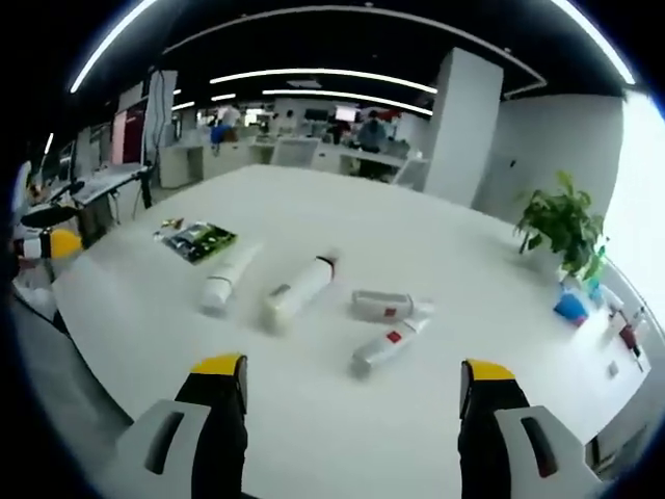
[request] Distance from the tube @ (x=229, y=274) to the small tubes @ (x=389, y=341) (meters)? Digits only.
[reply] 0.230
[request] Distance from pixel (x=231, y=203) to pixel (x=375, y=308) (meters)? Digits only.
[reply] 0.523
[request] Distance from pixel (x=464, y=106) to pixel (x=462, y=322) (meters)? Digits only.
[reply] 2.998
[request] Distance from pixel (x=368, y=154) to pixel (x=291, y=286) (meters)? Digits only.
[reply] 2.714
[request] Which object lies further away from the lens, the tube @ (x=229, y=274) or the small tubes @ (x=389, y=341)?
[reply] tube
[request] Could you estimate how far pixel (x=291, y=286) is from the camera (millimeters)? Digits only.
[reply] 268
